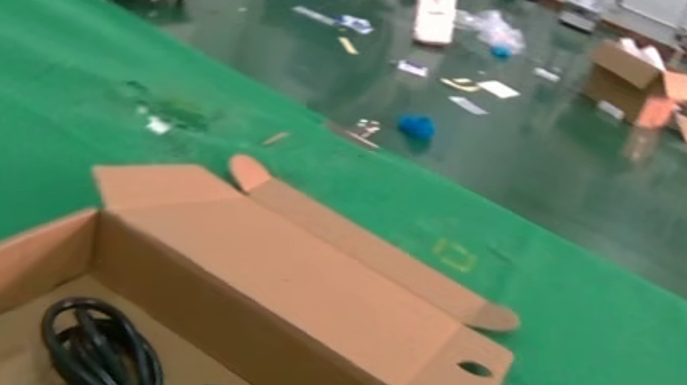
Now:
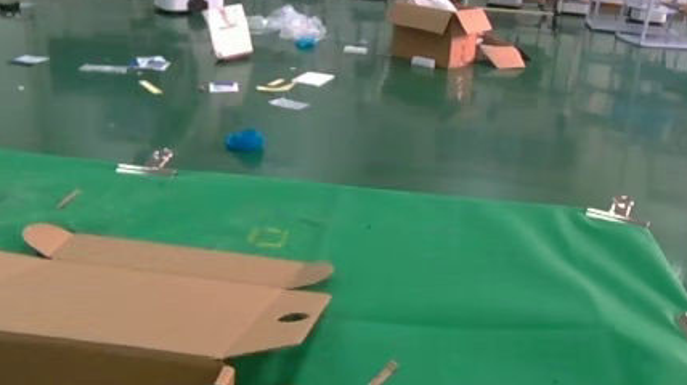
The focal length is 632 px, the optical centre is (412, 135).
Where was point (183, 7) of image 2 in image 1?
out of view
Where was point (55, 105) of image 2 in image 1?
[263, 34]
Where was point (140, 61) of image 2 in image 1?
[346, 19]
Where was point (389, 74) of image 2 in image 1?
[568, 108]
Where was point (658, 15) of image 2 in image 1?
out of view
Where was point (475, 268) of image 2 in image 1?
out of view
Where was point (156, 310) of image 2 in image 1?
[339, 299]
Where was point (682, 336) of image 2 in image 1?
out of view
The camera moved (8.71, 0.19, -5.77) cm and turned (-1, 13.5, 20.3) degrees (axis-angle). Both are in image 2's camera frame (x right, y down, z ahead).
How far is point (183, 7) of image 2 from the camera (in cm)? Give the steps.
Same point in image 1: out of view, so can't triangulate
Depth by eye ≈ 517.3 cm
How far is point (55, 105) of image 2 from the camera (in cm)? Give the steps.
Same point in image 1: (263, 34)
Lens distortion: small
Without the rotation = (263, 34) rotated by (1, -13.5, -20.3) degrees = (64, 104)
Disparity in x = 64 - 55 = 9 px, too small to triangulate
Depth by eye ≈ 306.9 cm
